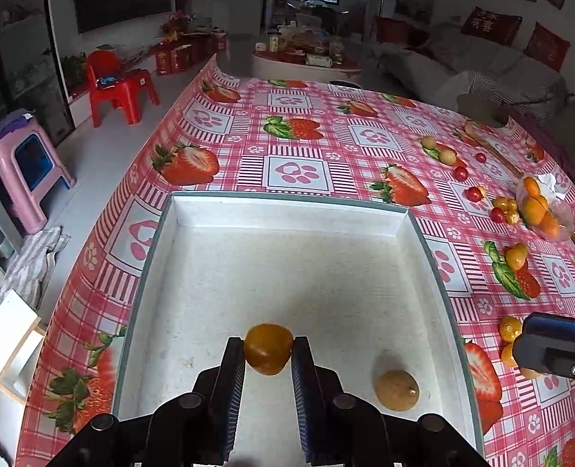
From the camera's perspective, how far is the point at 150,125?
63.60 inches

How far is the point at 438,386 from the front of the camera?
0.164m

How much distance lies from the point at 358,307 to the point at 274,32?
2.050m

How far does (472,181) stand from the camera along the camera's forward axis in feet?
1.261

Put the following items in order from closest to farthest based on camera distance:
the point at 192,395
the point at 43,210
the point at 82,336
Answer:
the point at 192,395, the point at 82,336, the point at 43,210

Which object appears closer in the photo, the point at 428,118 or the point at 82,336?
the point at 82,336

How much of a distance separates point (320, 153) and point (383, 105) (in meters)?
0.296

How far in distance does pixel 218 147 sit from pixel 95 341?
0.890ft

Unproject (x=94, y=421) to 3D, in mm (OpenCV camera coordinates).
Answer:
(-54, 51, 55)

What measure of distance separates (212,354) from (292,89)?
0.538 metres

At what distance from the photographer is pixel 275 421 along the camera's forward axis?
0.468ft

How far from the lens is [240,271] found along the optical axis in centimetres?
21.7

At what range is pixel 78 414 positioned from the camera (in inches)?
4.50

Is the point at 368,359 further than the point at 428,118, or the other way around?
the point at 428,118

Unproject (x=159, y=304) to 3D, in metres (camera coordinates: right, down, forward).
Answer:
(-0.091, 0.049, 0.188)

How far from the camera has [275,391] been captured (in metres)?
0.156

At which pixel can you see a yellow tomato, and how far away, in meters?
[268,348], 0.108 meters

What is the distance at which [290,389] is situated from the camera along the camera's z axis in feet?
0.518

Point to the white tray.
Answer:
(289, 218)
